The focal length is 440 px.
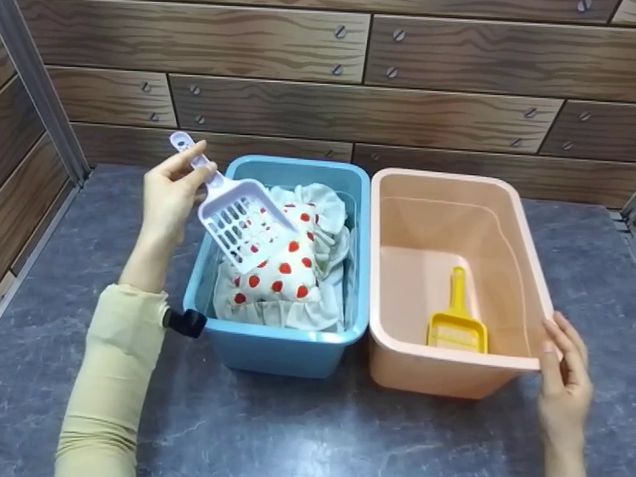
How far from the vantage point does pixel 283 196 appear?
731 millimetres

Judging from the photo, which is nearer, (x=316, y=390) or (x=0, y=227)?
(x=316, y=390)

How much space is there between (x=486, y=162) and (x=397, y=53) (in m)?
0.305

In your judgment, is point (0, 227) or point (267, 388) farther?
point (0, 227)

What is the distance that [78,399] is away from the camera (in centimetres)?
41.7

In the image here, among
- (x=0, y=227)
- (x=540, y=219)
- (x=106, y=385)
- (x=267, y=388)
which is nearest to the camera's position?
(x=106, y=385)

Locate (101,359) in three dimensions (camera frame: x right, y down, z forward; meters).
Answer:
(-0.212, 0.119, 0.422)

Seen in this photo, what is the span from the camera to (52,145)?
0.857 m

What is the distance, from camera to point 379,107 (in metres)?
0.799

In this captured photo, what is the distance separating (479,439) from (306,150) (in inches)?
22.67

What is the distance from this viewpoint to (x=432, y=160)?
890mm

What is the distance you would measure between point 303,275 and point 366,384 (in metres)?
0.194

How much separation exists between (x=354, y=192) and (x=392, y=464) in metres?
0.399

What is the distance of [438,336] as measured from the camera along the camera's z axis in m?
0.714

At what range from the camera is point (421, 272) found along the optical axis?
801mm

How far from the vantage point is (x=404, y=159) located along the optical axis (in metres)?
0.890

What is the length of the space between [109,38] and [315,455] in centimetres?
73.8

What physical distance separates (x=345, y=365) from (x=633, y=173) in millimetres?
698

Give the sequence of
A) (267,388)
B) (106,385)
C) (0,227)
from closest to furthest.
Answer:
(106,385)
(267,388)
(0,227)

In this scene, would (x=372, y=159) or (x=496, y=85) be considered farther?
(x=372, y=159)

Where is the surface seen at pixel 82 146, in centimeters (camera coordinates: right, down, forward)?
(-50.6, -19.7, 91.0)

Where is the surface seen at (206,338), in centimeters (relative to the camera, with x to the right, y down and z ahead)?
(-17.5, 15.8, 68.6)

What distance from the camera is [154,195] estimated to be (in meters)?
0.464
